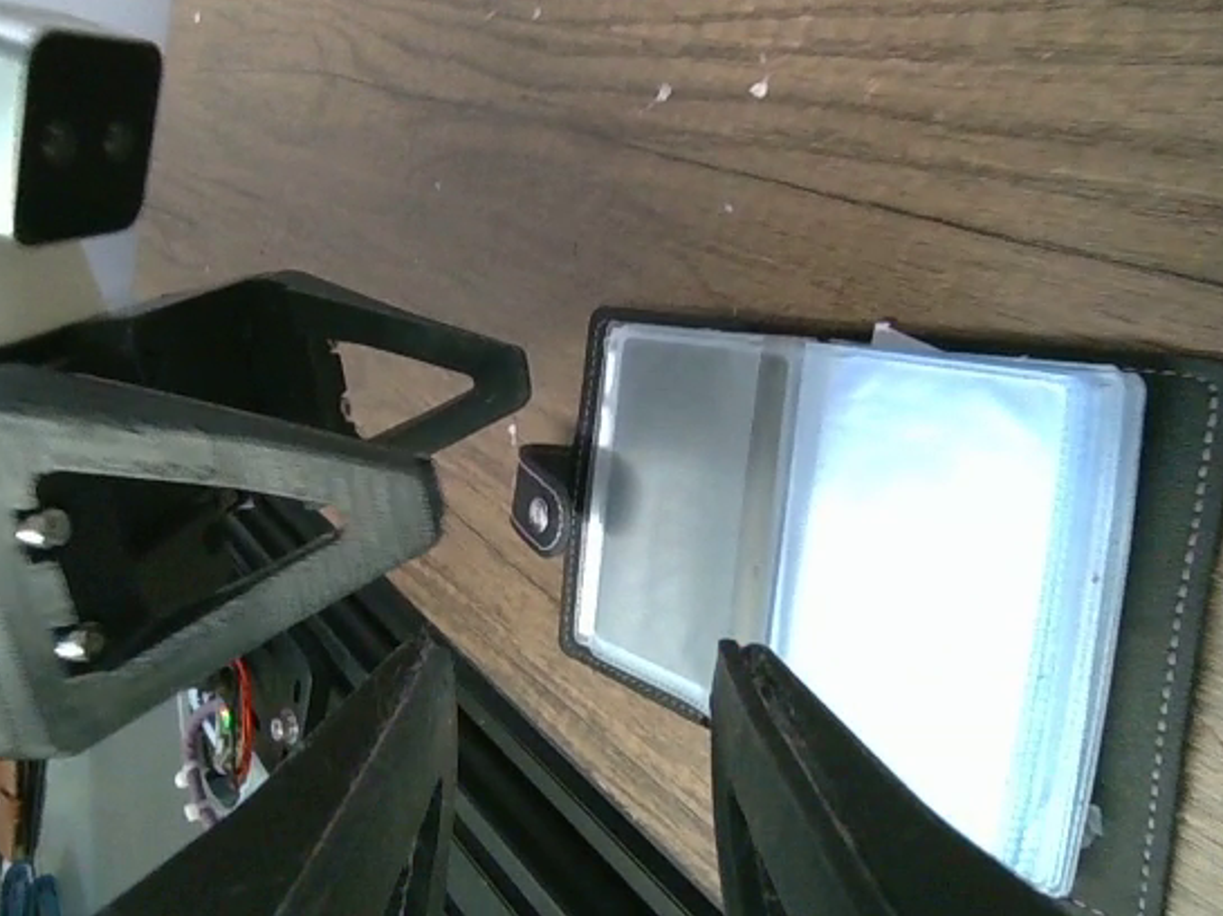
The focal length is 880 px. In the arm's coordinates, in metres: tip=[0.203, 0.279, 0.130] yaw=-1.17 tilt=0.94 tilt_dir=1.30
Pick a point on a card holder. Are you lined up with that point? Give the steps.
Card holder: at (1194, 391)
Spot straight below the gripper: (990, 594)
Offset right in the image ≈ 0.033 m
Offset up in the image ≈ 0.037 m
Image right, in the arm's axes = (cos(yaw), sin(yaw)) = (cos(-1.17), sin(-1.17)) = (0.390, -0.921)
Image up, in the arm's axes = (-sin(yaw), cos(yaw)) = (0.921, 0.390)
Move = offset right * image right + offset up * image up = 0.033 * (0.390, -0.921) + 0.037 * (0.921, 0.390) = (0.047, -0.016) m
Goal = tip + move = (0.203, 0.279) + (0.047, -0.016) = (0.250, 0.263) m
Distance to move = sqrt(0.047^2 + (-0.016)^2) = 0.050 m
Lined up (within 0.02 m)? 0.050 >= 0.02, so no
